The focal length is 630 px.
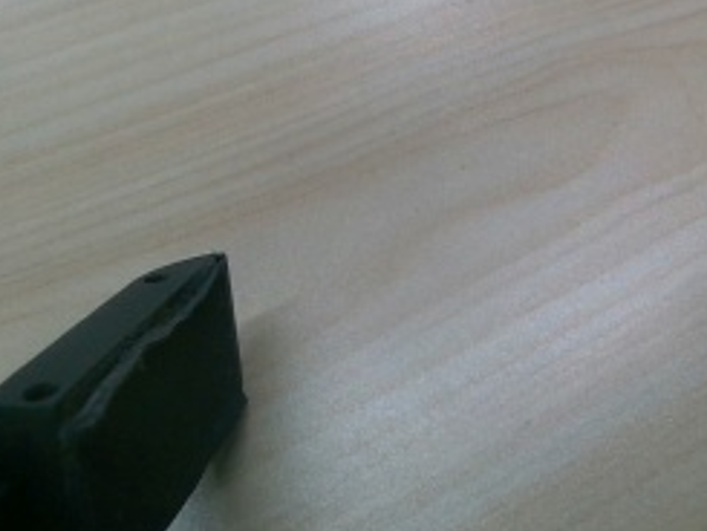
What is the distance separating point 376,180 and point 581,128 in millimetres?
41

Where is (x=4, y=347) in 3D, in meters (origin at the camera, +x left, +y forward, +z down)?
(0.057, 0.113, 0.013)

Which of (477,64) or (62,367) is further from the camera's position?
(477,64)

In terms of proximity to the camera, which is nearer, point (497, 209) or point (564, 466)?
point (564, 466)

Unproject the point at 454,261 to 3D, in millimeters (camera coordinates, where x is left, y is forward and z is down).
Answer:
(-18, 108, -1)

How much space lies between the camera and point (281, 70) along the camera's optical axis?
132 millimetres

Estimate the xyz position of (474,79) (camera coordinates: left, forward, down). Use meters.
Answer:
(-0.025, 0.125, -0.038)

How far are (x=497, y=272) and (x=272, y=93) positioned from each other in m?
0.060

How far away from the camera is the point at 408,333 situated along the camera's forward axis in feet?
0.339

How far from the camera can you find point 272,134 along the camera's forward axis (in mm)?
125

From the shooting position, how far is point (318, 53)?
0.436 ft

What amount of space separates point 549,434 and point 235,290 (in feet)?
0.185

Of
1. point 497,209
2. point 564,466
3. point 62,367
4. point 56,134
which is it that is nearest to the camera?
point 62,367

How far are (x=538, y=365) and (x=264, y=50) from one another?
87 mm

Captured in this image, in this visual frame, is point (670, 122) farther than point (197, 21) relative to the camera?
No

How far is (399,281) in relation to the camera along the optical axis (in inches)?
4.23

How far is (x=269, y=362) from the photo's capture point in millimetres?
104

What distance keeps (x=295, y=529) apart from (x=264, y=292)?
0.038 m

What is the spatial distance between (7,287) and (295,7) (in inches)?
3.14

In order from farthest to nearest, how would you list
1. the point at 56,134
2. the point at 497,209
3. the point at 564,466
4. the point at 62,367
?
the point at 56,134, the point at 497,209, the point at 564,466, the point at 62,367

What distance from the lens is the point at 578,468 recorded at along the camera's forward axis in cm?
9.0

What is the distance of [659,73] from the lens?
0.392 feet

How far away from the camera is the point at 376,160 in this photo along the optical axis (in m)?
0.119
